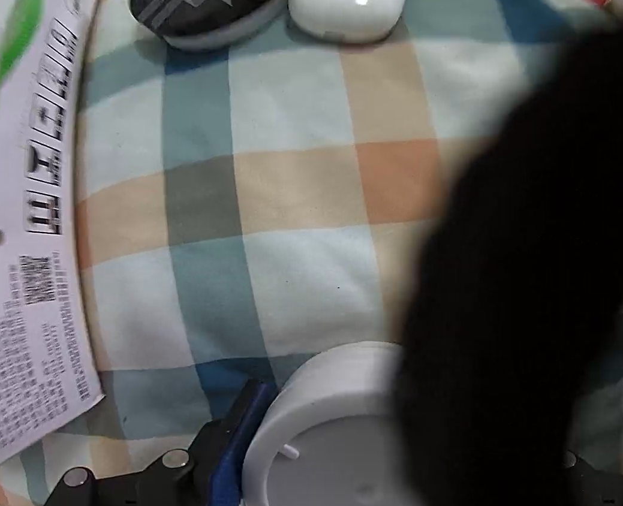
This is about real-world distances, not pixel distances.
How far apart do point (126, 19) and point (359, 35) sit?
9.7 centimetres

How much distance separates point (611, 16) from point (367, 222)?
14.7cm

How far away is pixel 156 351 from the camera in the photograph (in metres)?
0.11

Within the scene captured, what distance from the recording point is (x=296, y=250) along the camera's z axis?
4.26 inches

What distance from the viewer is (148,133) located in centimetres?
11.5

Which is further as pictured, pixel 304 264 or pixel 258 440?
pixel 304 264

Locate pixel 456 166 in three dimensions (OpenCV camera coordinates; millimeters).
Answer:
(44, -28, 106)

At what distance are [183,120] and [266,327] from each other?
0.241 ft

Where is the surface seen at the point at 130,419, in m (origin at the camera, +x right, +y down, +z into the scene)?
(-0.069, 0.058, 0.114)

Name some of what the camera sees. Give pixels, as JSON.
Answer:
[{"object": "thick black cable", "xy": [573, 300]}]

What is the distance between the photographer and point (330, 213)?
108mm

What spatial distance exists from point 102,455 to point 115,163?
11.2 centimetres

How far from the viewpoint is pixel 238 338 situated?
0.360 feet

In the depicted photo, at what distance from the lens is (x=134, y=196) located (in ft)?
0.38

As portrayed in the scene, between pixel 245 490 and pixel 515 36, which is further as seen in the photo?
pixel 515 36

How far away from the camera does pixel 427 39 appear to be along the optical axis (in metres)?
0.11

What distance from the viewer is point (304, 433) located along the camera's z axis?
0.08 m
